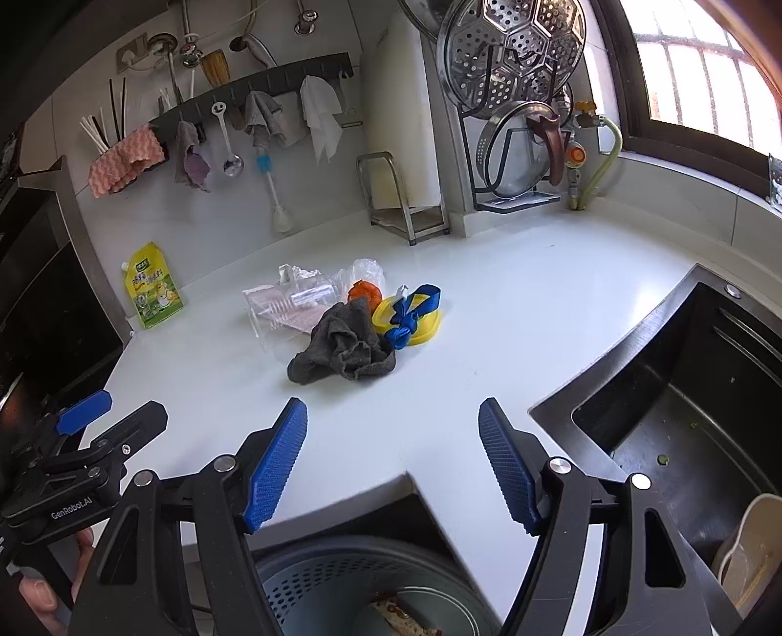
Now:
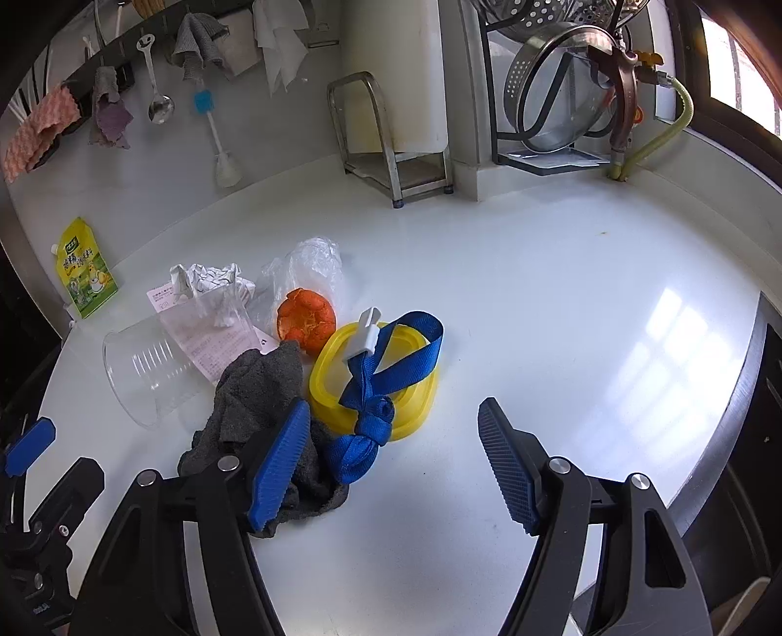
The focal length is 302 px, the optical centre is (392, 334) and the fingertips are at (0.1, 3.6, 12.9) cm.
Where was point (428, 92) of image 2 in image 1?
[427, 167]
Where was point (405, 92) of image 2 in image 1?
[413, 167]
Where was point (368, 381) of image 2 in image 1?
[405, 310]
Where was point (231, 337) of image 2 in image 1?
[315, 312]
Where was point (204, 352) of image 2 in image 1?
[296, 320]
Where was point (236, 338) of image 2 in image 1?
[318, 312]
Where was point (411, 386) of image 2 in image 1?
[425, 315]
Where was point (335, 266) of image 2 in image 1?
[380, 271]
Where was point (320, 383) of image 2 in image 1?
[377, 318]
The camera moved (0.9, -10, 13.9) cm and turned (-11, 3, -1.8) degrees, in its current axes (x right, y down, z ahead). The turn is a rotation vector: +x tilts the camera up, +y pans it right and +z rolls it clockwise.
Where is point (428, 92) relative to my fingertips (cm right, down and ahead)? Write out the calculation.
Match in image 1: (427, 167)
Lens distortion: too large to triangulate
Depth ≈ 19.1 cm
Right of the camera ≈ 3.0 cm
Down from the camera ≈ -20.2 cm
Offset = (right, down, depth) - fingertips = (3.0, -20.2, 19.1) - (0.1, 3.6, 12.9) = (2.9, -23.8, 6.2) cm
Between the fingers? no
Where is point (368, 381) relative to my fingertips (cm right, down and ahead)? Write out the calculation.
Match in image 1: (405, 310)
Lens distortion: small
With the camera's turn undone = (405, 310) rotated by (11, -3, 1.8) degrees = (391, 250)
Disparity in y = 250 - 381 = -131 px
Pixels from centre = 250 - 334 = -84 px
Depth = (focal length × move down - pixels from centre × move ahead) / disparity = (302 × (-10) - (-84) × 13.9) / (-131) = (-3020 - (-1167.6)) / (-131) = -1852.4 / (-131) = 14.1 cm
Right of the camera = (x - centre x) × depth / focal length = (368 - 392) × 14.1 / 302 = -1.1 cm
Down from the camera = (y - centre y) × depth / focal length = (381 - 334) × 14.1 / 302 = 2.2 cm
Offset = (right, down, depth) - fingertips = (-1.1, 2.2, 14.1) - (0.1, 3.6, 12.9) = (-1.2, -1.4, 1.2) cm
Between the fingers? no
